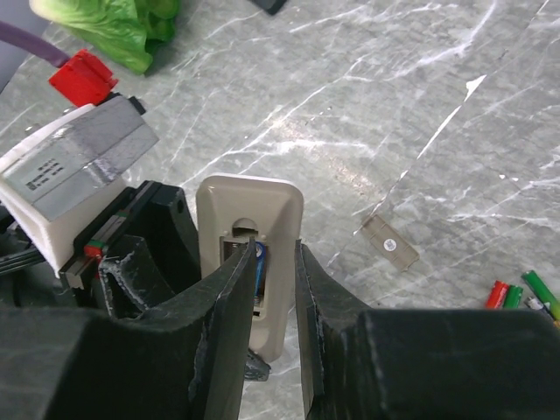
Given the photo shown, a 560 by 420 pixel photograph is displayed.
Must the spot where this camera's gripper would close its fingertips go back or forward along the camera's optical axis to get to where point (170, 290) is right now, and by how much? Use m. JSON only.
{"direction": "forward", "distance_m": 0.026}

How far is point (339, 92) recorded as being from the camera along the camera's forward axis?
0.356 metres

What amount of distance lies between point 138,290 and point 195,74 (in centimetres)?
31.9

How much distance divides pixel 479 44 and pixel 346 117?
0.142 meters

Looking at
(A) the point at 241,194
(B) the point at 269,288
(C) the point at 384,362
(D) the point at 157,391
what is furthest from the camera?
(B) the point at 269,288

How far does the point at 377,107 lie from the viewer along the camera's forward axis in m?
0.344

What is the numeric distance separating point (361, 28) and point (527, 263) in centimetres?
27.7

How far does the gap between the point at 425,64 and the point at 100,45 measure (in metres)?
0.356

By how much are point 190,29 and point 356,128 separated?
0.239 metres

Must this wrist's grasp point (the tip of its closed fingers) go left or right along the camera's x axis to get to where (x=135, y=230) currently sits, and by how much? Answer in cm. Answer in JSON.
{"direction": "left", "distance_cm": 7.0}

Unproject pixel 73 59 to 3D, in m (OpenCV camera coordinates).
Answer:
(-0.087, -0.061, 0.139)

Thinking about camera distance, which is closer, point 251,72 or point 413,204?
point 413,204

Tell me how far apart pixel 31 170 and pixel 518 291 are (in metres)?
0.340

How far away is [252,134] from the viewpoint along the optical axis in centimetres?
37.6

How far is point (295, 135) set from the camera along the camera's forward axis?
0.363 meters

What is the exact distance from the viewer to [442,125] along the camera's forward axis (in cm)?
32.6

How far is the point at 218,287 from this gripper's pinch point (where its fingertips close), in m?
0.056

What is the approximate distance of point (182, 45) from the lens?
1.352 ft

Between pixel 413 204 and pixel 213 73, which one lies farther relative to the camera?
pixel 213 73

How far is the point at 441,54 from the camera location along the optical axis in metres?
0.334

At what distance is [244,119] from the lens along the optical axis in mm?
380

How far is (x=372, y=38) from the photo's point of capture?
35.3cm

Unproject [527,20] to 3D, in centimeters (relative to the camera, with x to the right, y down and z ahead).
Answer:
(22.4, -17.5, 31.7)

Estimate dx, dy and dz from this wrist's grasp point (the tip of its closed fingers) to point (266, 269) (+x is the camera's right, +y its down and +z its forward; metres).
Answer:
(-0.004, 0.012, 0.020)

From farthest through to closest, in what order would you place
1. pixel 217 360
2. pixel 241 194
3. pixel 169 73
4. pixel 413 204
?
pixel 169 73 > pixel 413 204 > pixel 241 194 > pixel 217 360

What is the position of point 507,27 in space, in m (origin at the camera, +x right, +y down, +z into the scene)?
(0.209, -0.170, 0.321)

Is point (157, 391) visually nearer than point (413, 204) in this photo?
Yes
